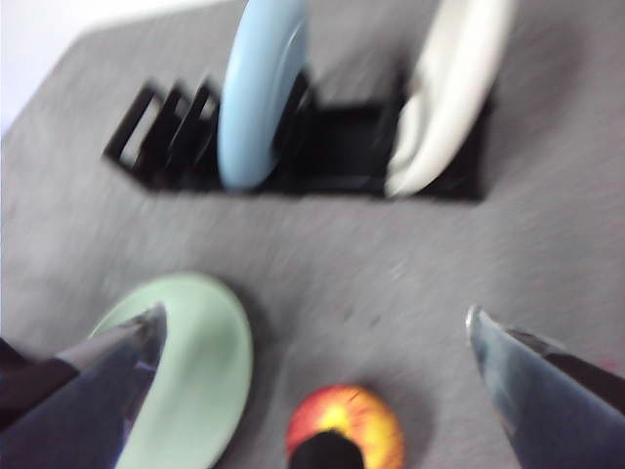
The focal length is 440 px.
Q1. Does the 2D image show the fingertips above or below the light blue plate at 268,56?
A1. Below.

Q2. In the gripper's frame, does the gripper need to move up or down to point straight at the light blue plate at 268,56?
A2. Up.

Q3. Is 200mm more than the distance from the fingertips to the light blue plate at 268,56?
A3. No.

